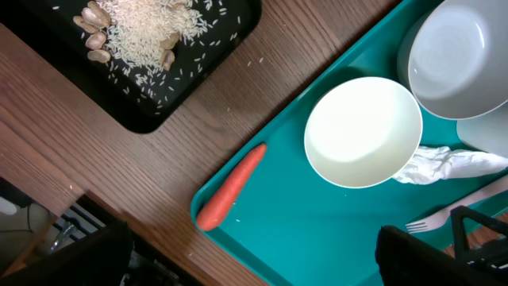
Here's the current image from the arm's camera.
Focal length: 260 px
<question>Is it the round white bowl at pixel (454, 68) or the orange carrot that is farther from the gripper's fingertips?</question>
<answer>the round white bowl</answer>
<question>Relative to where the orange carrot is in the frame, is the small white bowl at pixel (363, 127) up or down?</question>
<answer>up</answer>
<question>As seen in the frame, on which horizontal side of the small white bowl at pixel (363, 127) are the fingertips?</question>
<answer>left</answer>
